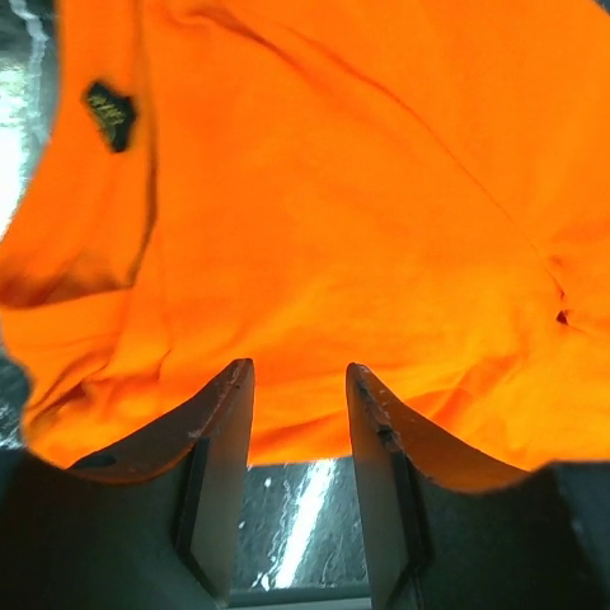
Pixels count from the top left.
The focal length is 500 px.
Operator: Cutting the print down the middle and keeping only the right piece, would you still have most of the small dark tag located at [109, 113]?
1: yes 2: no
Robot: 2
Operator: Pushing the small dark tag located at [109, 113] leftward: does that bring it nearer the image centre?
1: yes 2: no
Robot: 2
